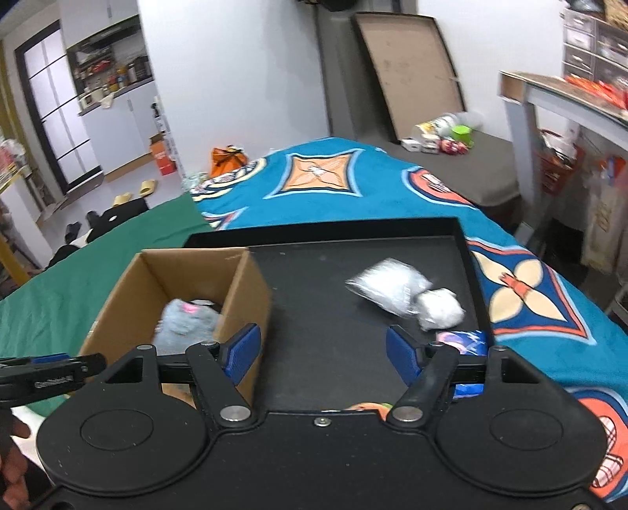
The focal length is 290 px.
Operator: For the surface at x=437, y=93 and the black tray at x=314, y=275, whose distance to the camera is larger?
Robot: The surface at x=437, y=93.
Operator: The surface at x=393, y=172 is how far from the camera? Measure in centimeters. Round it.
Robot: 51 cm.
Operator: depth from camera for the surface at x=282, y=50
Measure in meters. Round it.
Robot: 1.22 m.
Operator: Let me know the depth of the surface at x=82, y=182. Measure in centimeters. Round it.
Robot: 216 cm.
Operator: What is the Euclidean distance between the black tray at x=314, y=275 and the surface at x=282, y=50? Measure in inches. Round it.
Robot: 55 in.
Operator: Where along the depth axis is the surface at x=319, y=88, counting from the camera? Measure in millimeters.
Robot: 1441 mm.
